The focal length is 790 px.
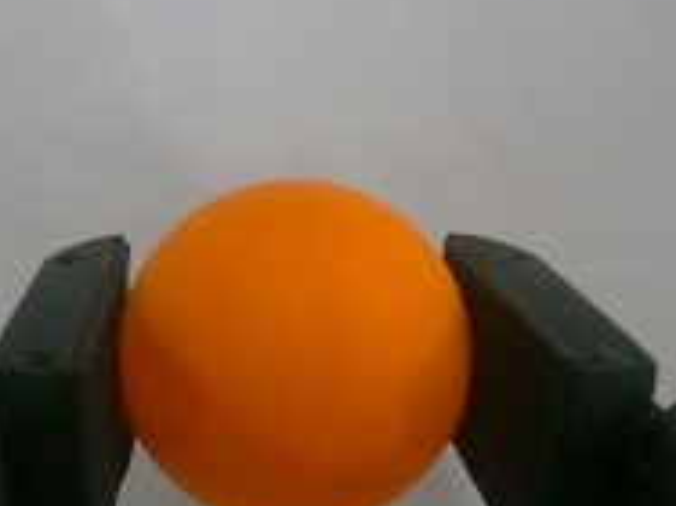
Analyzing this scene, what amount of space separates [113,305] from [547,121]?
0.304 ft

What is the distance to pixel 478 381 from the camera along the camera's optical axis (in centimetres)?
9.9

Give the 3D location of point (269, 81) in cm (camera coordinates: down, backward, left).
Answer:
(-3.2, -15.0, 1.3)

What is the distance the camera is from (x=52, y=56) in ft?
0.485

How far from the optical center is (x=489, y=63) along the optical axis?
0.502 feet

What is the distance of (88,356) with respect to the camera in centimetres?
7.8

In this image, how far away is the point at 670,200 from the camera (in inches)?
6.00

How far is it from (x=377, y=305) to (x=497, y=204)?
0.066m

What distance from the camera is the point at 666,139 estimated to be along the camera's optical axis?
15.3 centimetres

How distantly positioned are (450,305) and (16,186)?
90 mm

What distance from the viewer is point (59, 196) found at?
0.145 metres

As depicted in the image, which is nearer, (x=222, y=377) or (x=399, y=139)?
(x=222, y=377)

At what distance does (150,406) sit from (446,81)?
0.089 metres

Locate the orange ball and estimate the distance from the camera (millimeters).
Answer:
[294,356], 88 millimeters

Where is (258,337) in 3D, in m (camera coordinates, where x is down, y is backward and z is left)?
(0.010, -0.088, 0.009)

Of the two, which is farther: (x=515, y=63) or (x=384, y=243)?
(x=515, y=63)

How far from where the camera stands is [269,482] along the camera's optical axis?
0.089m

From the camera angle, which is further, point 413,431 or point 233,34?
point 233,34
